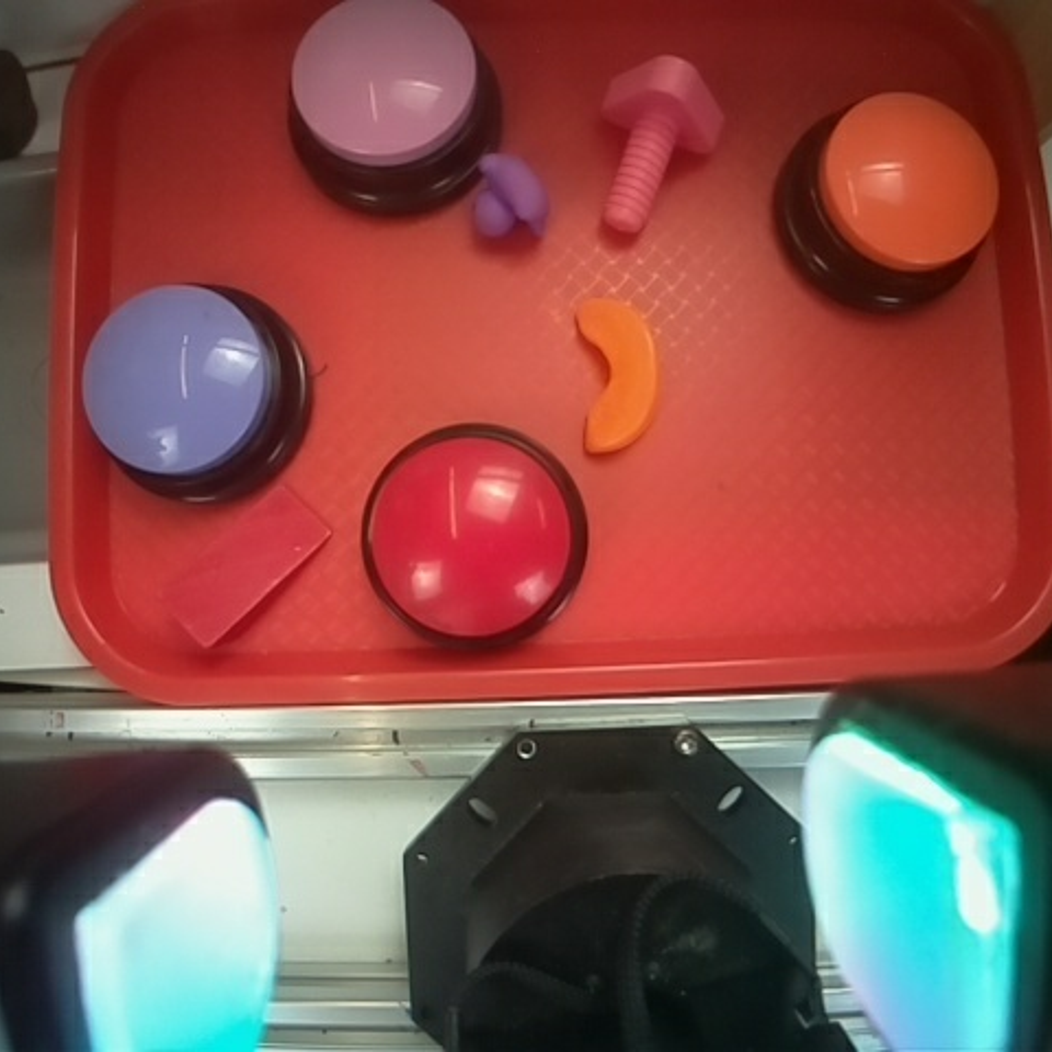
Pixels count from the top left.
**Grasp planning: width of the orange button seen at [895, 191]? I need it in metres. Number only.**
0.071

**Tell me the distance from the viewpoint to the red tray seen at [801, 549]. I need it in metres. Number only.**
0.292

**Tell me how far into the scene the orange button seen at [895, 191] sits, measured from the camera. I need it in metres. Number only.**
0.264

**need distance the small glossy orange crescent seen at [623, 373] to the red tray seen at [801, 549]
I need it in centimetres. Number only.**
10.1

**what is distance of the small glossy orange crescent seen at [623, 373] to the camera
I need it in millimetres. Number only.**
280

